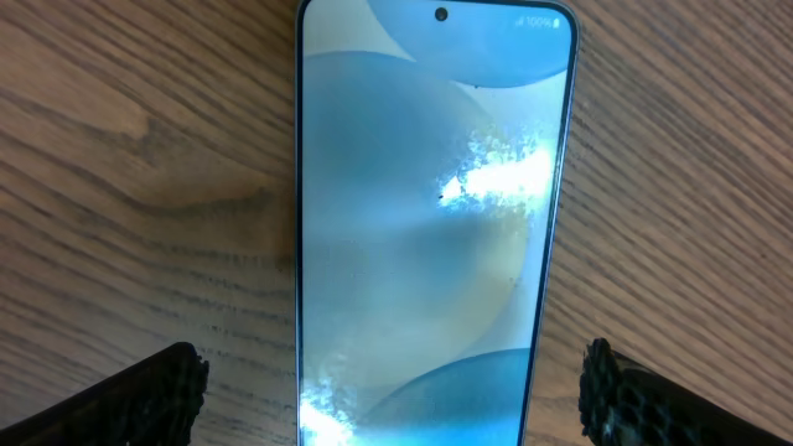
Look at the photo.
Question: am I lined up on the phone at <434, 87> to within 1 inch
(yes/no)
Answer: no

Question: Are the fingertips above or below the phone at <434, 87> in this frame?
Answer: below

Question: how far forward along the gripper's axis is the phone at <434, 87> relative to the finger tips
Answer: approx. 46 millimeters

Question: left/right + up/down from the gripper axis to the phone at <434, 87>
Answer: right 11 millimeters, up 57 millimeters

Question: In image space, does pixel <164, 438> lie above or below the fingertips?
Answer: below

